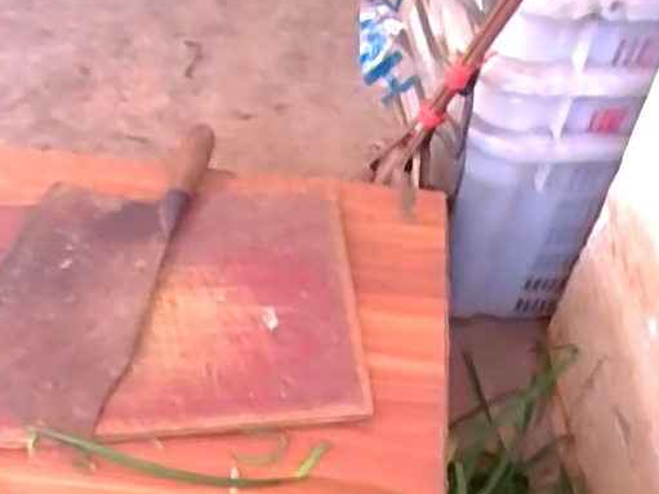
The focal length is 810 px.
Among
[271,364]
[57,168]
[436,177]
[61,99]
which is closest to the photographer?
[271,364]

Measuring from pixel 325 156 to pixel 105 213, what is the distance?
75.2cm

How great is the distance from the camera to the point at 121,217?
30.28 inches

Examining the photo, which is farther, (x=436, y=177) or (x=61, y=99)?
(x=61, y=99)

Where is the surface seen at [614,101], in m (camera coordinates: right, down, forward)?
(0.290, -0.148, 0.829)

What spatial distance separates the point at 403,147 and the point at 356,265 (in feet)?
0.576

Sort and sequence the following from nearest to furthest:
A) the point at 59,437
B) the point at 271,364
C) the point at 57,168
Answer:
the point at 59,437
the point at 271,364
the point at 57,168

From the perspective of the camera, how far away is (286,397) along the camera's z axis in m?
0.664

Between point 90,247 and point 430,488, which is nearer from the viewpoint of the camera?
point 430,488

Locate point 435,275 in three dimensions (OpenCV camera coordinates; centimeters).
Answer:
(10.4, 2.8, 79.6)

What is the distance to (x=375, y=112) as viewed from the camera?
60.55 inches

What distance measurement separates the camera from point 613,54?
2.626 feet

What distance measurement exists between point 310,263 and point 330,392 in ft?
0.510

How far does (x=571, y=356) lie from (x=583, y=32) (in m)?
0.343

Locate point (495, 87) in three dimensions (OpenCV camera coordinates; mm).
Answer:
(166, -159, 815)

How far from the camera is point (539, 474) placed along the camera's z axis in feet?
3.154

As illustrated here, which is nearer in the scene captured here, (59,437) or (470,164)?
(59,437)

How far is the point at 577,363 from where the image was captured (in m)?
0.901

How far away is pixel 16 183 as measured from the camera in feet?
2.772

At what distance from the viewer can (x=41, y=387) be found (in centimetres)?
65.1

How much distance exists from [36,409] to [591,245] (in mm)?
593

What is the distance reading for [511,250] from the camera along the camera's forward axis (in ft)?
3.467

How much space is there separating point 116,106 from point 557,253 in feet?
2.874
